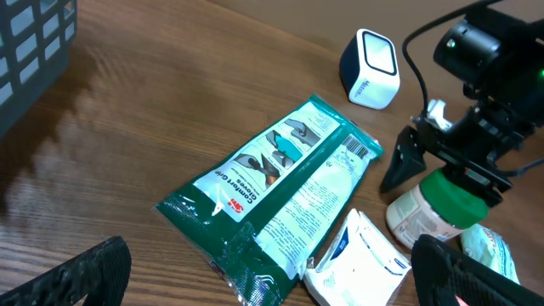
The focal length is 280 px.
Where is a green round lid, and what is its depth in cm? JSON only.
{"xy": [461, 208], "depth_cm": 28.5}
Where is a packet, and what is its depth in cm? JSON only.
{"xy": [256, 209], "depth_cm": 27.3}
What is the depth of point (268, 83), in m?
0.44
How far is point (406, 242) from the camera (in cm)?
33.0
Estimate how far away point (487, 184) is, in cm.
28.5
